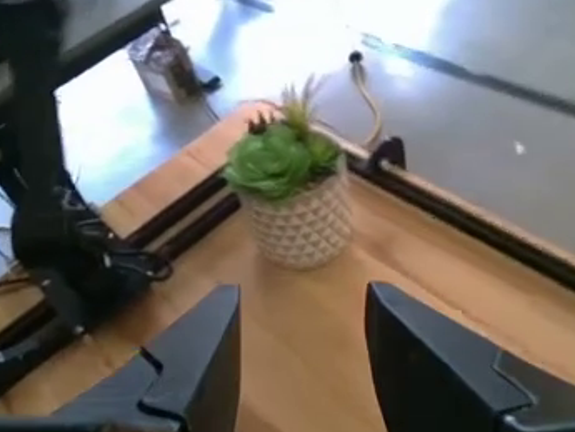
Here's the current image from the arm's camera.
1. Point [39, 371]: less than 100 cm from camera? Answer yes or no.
Yes.
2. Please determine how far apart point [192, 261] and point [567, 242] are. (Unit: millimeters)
approx 1336 mm
